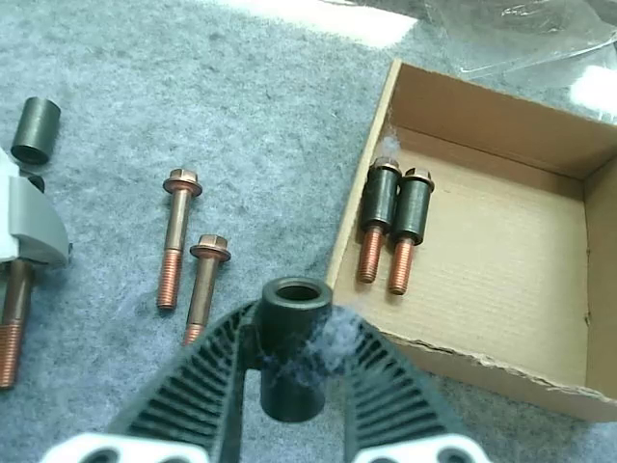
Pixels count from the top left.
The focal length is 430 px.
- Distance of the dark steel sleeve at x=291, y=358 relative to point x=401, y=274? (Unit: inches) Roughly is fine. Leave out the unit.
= 5
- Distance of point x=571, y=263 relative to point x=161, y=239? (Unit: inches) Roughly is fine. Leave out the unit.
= 9
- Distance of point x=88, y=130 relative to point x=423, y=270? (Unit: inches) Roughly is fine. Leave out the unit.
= 8
